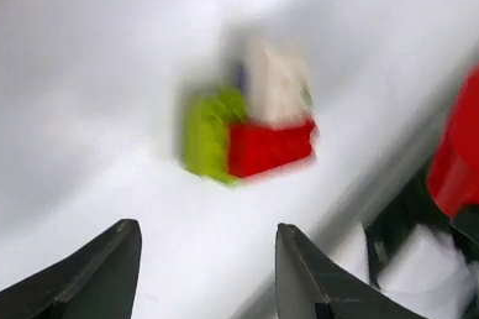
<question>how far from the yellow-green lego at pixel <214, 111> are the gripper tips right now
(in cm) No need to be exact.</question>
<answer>~14 centimeters</answer>
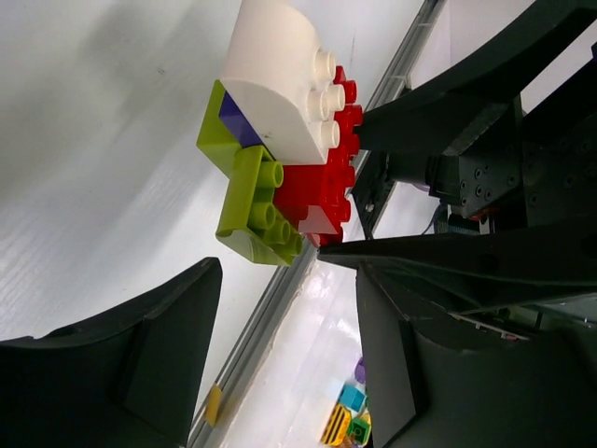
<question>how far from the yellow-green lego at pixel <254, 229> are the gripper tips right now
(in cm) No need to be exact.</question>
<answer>~3 centimeters</answer>
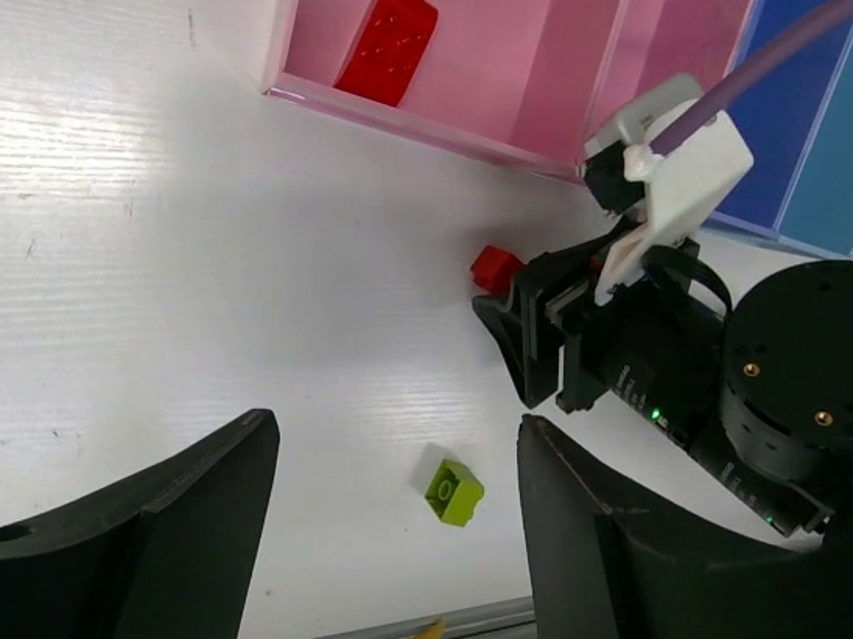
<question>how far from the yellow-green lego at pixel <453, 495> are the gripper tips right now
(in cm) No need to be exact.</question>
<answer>~26 centimeters</answer>
